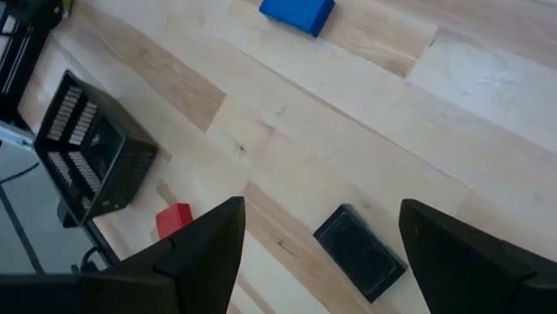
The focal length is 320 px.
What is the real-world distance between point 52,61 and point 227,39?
366 mm

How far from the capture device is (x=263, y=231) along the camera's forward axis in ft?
0.936

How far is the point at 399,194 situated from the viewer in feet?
0.753

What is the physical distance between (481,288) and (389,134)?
184 millimetres

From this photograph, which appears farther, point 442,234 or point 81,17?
point 81,17

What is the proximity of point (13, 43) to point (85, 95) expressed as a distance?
28.5cm

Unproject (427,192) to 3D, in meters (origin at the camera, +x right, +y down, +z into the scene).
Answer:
(0.104, 0.025, 0.220)

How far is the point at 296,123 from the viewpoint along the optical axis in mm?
282

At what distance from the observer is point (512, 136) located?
0.198 m

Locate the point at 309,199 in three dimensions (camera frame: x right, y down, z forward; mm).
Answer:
(26, 35, 266)

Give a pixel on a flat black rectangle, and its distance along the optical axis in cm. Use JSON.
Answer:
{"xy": [360, 251], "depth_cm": 22.3}

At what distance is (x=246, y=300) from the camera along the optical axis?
0.937 ft

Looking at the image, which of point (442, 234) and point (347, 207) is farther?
point (347, 207)

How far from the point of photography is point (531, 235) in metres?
0.187

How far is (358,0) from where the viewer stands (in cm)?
26.5

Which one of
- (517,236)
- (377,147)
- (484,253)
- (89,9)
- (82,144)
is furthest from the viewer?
(89,9)

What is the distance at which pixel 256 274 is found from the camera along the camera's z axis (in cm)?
28.4

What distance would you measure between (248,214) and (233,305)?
0.271ft
